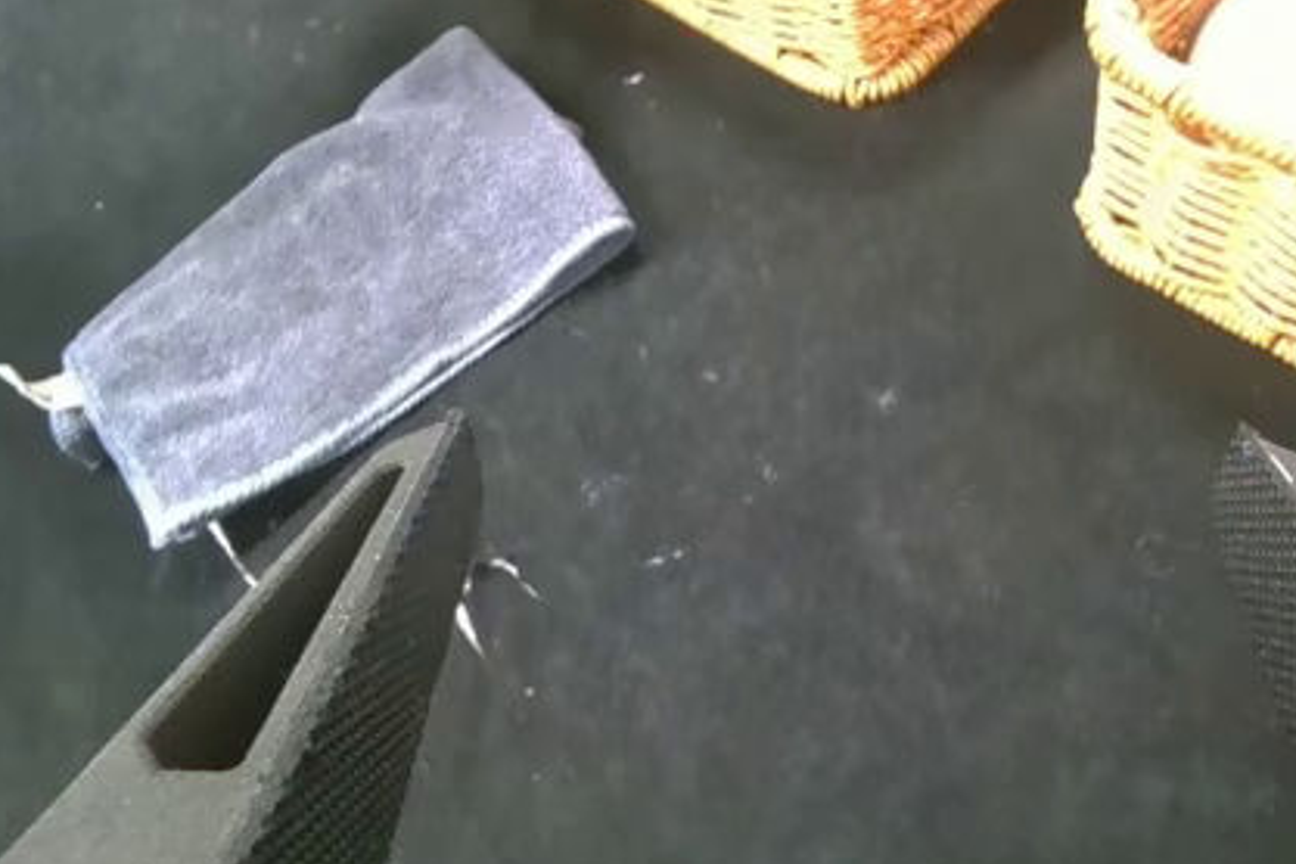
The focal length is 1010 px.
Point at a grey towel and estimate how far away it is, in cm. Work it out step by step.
Position in the image: (393, 250)
Edge pixels: (110, 456), (563, 122)
Span in pixels = √((563 − 110)² + (456 − 122)²) = 563 px
True span ≈ 17.0 cm
Distance from the camera = focal length × true span ÷ span in pixels = 1010 × 17.0 ÷ 563 = 30.5 cm
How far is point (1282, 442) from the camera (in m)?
0.244
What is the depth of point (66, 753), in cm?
28.8
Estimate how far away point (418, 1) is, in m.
0.394
